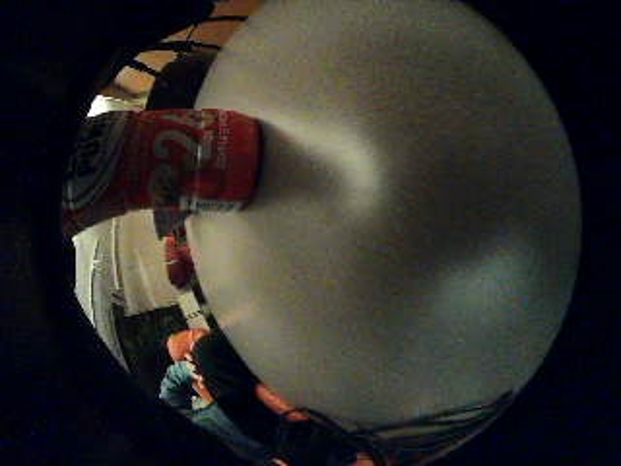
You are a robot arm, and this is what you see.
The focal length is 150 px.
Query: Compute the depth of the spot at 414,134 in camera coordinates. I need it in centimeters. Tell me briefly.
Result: From the viewpoint of this photo, the spot at 414,134 is 3.5 centimeters away.
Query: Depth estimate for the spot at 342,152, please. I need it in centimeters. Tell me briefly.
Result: Looking through the camera, the spot at 342,152 is about 5.1 centimeters away.
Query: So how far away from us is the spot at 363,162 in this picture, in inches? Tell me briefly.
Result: The camera sees the spot at 363,162 at a depth of 1.9 inches.
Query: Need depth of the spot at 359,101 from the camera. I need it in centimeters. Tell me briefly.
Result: The spot at 359,101 is at a depth of 4.1 centimeters.
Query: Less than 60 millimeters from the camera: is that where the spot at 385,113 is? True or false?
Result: true
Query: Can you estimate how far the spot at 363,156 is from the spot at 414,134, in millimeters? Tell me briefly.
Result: The distance of the spot at 414,134 from the spot at 363,156 is about 19 millimeters.
